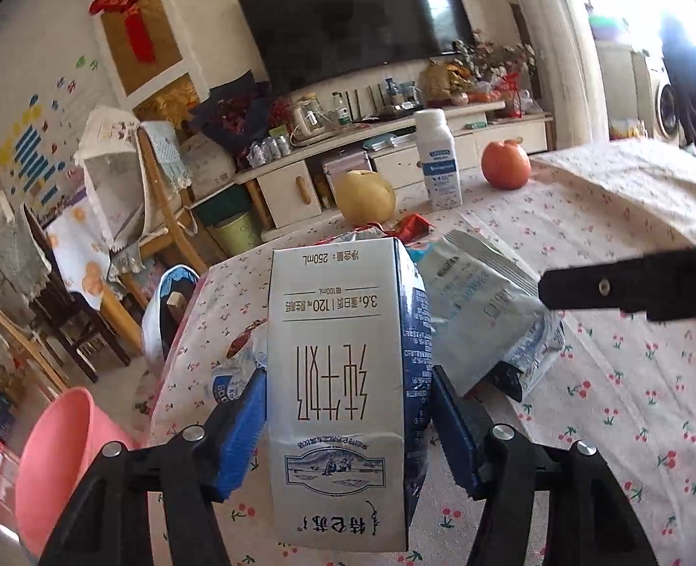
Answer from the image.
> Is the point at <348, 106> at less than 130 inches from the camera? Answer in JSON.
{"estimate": true}
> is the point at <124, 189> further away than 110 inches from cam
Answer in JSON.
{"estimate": false}
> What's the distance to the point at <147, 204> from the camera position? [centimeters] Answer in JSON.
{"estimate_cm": 106.8}
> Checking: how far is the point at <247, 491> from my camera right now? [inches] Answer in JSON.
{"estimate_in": 6.3}
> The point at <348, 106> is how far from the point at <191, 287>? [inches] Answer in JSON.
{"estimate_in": 54.4}
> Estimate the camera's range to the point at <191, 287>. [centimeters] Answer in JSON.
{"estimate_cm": 55.3}
